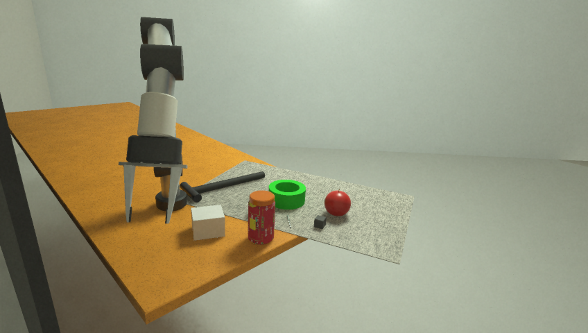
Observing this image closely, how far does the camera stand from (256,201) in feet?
2.65

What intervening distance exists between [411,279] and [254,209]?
142.4 centimetres

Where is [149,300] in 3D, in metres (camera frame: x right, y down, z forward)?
(-0.279, 0.259, 0.660)

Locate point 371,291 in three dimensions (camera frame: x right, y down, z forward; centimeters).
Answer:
(40.6, 65.8, 179.9)

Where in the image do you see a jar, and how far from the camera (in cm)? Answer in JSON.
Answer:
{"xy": [261, 217], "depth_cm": 81.9}

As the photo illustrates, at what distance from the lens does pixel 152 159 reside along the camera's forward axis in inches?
24.44

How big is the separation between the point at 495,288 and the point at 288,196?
5.021 feet

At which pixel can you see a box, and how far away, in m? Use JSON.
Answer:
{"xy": [208, 222], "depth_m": 0.848}

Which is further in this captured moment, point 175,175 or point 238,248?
point 238,248

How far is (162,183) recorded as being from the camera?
0.96 meters

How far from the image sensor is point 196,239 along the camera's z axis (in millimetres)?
854

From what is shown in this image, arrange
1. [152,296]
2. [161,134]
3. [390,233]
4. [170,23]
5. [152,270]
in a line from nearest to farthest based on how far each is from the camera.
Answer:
[161,134] → [152,296] → [152,270] → [170,23] → [390,233]

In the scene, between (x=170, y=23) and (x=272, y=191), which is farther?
(x=272, y=191)

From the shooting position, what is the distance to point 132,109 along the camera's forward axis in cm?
212.1

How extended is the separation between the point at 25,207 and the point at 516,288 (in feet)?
7.32

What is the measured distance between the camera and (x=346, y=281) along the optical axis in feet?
6.12

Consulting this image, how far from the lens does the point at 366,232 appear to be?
0.94 metres

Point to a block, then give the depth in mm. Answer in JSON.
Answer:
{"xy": [320, 222], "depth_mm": 929}

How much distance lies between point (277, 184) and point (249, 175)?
0.15 m

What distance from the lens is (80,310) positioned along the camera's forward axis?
5.158 feet
